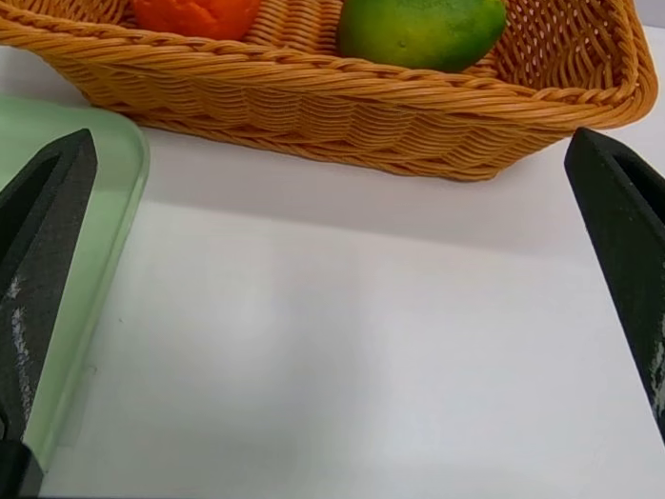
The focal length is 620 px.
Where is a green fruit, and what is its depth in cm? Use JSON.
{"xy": [425, 15], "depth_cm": 30.5}
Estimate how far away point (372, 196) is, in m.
0.328
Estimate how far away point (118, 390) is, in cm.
24.8
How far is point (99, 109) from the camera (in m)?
0.327
